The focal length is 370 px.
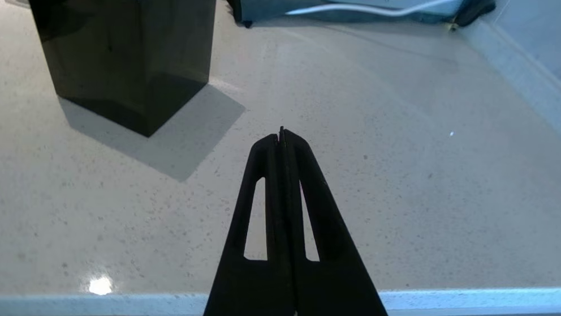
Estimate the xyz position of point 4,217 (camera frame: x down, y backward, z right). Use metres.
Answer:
(0.050, -0.287, -0.233)

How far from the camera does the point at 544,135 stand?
525 millimetres

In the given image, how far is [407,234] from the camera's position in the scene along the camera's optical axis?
1.188 feet

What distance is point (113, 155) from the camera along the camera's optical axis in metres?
0.35

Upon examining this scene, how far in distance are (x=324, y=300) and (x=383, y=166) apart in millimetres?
358

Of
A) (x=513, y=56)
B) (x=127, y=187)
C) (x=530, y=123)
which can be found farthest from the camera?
(x=513, y=56)

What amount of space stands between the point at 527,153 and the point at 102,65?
511 millimetres

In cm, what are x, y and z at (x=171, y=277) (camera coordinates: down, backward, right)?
(9.5, -28.5, -8.7)

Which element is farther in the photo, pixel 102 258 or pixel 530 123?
pixel 530 123

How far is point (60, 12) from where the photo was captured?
31.1 cm

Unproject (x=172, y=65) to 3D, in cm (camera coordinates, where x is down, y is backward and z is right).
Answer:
(-9.3, -36.0, -10.9)

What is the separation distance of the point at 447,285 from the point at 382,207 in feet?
0.29

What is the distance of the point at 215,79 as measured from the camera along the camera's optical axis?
0.46 m

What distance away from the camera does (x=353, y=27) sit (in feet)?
2.04

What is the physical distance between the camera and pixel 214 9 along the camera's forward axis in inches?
15.42

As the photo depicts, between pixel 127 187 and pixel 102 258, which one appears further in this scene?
pixel 127 187

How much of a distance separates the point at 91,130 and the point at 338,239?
35.1cm

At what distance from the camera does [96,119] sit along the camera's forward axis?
0.38 m

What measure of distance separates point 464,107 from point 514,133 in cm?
7.0

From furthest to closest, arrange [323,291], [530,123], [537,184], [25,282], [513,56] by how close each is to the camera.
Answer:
[513,56] → [530,123] → [537,184] → [25,282] → [323,291]

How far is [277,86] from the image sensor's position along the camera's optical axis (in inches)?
18.68

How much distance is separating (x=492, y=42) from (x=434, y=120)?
0.969 feet

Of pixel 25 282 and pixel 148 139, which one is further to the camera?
pixel 148 139
